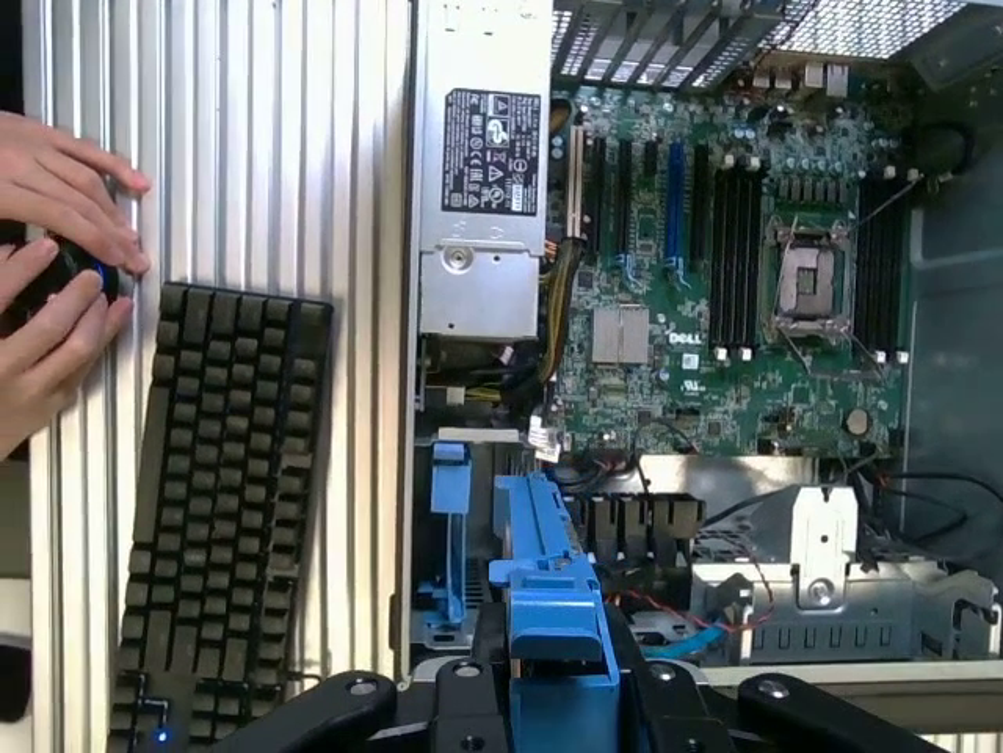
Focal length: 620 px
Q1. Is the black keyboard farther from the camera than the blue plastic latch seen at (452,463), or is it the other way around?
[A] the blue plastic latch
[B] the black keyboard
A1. [B]

